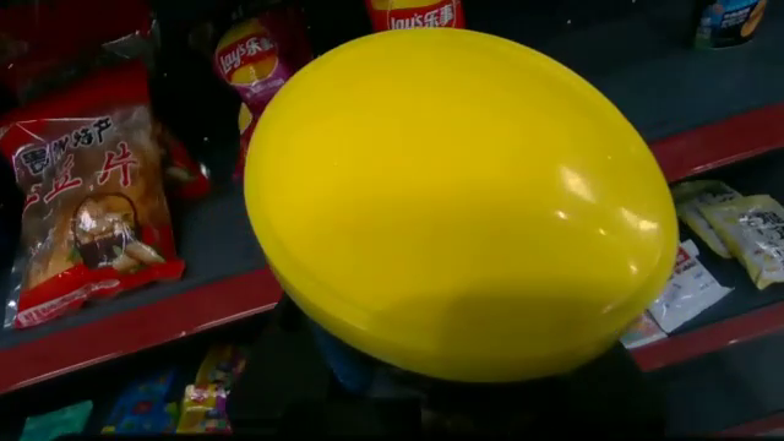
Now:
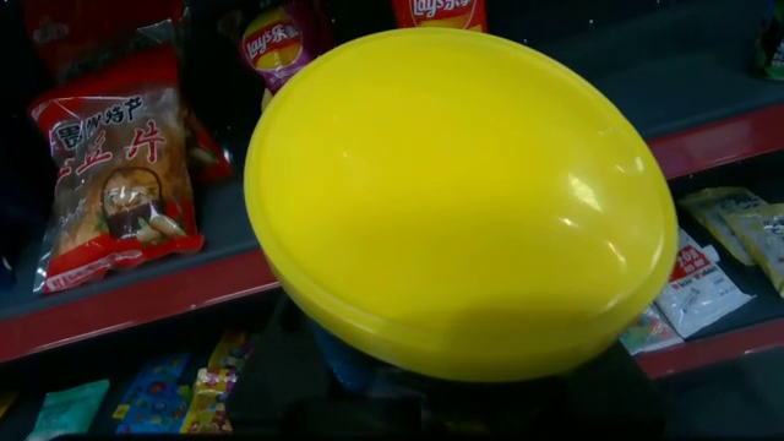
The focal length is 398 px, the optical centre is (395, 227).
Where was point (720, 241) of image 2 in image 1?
[699, 235]
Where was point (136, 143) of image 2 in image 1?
[107, 168]
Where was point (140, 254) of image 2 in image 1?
[117, 283]
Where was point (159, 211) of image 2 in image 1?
[135, 238]
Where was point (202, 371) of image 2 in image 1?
[190, 388]
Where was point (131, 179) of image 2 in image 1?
[104, 205]
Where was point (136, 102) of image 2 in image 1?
[105, 123]
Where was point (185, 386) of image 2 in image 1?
[173, 403]
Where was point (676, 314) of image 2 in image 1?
[659, 309]
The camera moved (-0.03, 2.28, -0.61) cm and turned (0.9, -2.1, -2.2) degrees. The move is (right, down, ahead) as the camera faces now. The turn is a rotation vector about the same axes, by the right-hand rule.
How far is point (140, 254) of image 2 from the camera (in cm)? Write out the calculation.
Match in image 1: (117, 283)
Lens distortion: small
Without the rotation = (117, 283) rotated by (-0.9, 2.1, 2.2) degrees = (136, 278)
Disparity in y = 278 − 254 = 24 px
Pixels from centre = 278 − 227 = 51 px
Depth = (focal length × move down − pixels from centre × move ahead) ÷ disparity = (398 × 2.28 − 51 × (-0.61)) ÷ 24 = (907.44 − (-31.11)) ÷ 24 = 938.55 ÷ 24 = 39.1 cm
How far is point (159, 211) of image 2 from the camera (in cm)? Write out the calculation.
Match in image 1: (135, 238)
Lens distortion: small
Without the rotation = (135, 238) rotated by (-0.9, 2.1, 2.2) degrees = (155, 234)
Disparity in y = 234 − 211 = 23 px
Pixels from centre = 234 − 227 = 7 px
Depth = (focal length × move down − pixels from centre × move ahead) ÷ disparity = (398 × 2.28 − 7 × (-0.61)) ÷ 23 = (907.44 − (-4.27)) ÷ 23 = 911.71 ÷ 23 = 39.6 cm
